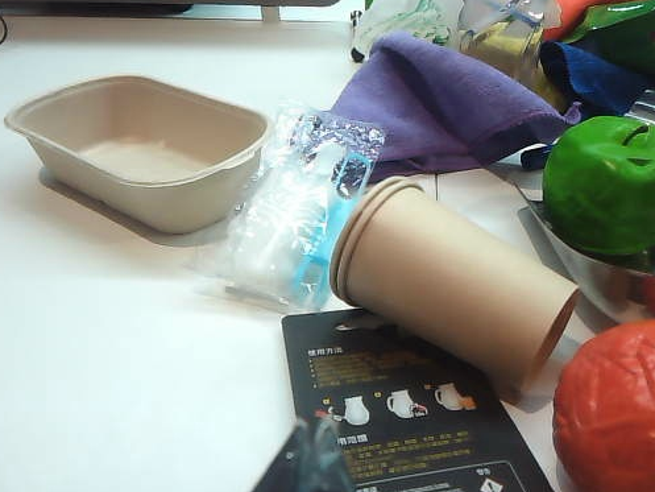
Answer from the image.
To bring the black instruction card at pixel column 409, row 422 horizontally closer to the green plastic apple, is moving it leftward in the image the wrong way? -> Yes.
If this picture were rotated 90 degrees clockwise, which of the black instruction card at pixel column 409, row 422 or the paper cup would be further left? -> The black instruction card.
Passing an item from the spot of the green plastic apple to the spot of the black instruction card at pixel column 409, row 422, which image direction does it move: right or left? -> Left.
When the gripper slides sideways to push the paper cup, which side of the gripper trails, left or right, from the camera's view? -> Left.
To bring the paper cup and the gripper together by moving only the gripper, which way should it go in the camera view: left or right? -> Right.
